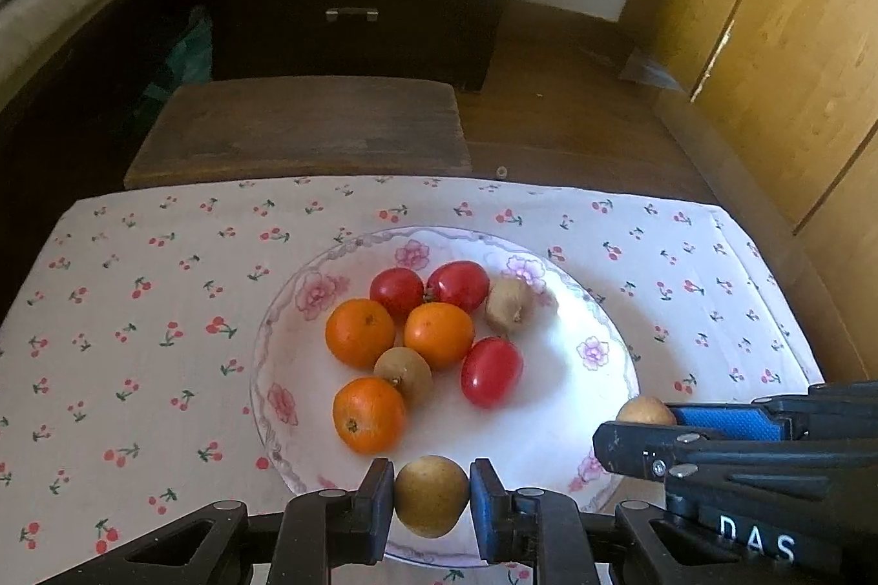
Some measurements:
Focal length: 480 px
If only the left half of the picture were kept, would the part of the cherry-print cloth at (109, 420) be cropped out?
no
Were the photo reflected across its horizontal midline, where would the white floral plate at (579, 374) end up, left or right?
right
